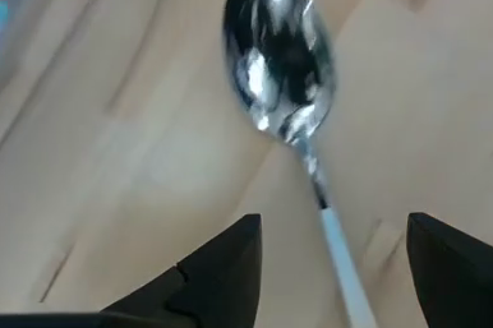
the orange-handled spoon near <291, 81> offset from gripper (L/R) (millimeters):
12 left
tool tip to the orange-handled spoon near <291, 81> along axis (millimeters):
30
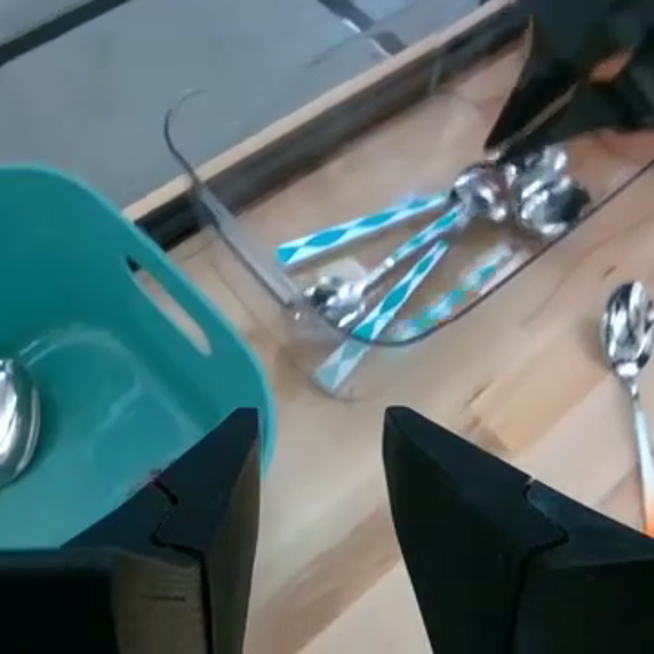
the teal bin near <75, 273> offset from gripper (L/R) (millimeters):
110 left
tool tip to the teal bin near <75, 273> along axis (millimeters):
197
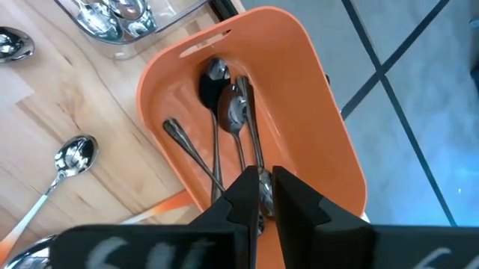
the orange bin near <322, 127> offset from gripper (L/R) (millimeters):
90 right
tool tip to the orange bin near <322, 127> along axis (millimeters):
196
